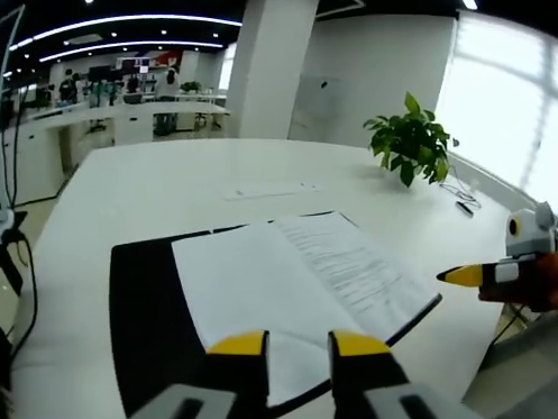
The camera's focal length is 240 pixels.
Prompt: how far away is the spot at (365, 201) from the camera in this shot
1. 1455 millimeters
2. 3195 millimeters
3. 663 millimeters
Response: 3.

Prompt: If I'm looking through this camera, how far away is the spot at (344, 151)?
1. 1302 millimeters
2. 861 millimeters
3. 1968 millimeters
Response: 1.

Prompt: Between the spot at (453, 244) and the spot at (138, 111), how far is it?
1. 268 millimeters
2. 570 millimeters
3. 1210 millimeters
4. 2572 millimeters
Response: 4.

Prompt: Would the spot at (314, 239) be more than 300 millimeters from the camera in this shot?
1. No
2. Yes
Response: 2.

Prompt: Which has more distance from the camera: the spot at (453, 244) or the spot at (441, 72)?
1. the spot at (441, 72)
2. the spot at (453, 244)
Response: 1.

